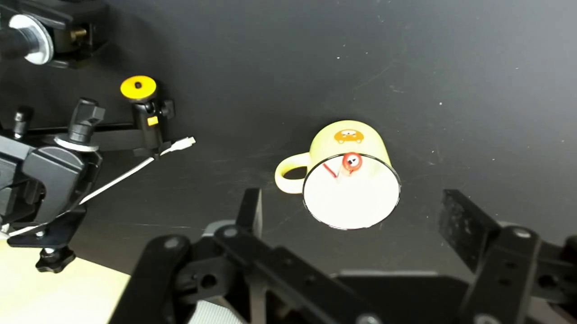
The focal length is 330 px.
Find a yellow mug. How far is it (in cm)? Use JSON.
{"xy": [349, 187], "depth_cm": 31.7}
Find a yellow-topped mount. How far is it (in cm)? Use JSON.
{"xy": [139, 86], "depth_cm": 33.4}
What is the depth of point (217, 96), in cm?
37.2
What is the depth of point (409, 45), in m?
0.324
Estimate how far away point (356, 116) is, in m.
0.371
